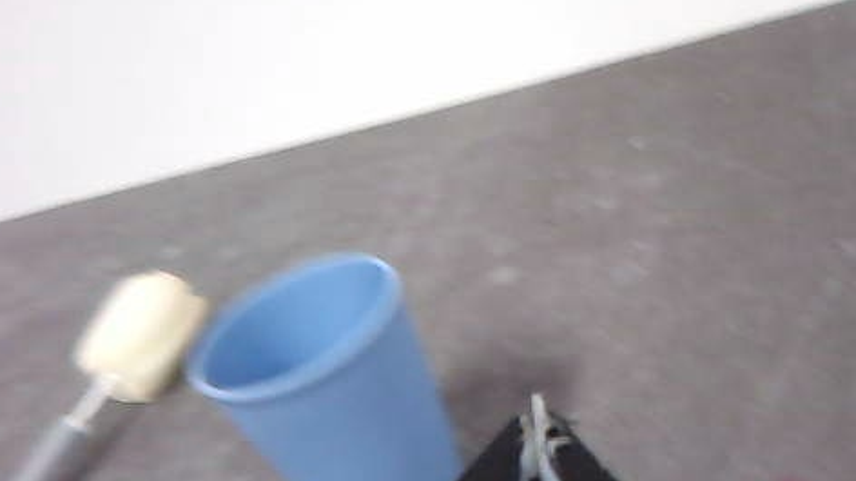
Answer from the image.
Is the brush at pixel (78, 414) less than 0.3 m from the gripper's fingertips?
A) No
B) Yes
A
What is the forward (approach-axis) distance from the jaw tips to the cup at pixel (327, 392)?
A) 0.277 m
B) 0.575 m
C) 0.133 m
C
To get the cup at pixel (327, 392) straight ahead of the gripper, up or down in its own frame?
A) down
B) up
A
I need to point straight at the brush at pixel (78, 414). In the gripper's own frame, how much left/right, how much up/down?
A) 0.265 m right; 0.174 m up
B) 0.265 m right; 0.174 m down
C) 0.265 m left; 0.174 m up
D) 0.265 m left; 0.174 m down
D
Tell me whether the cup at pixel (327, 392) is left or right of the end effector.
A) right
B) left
B
